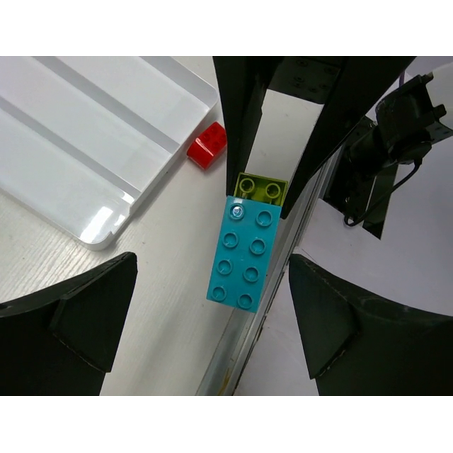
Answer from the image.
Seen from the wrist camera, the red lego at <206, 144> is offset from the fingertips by 1.5 centimeters left.
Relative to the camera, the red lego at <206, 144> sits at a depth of 34.9 centimeters.
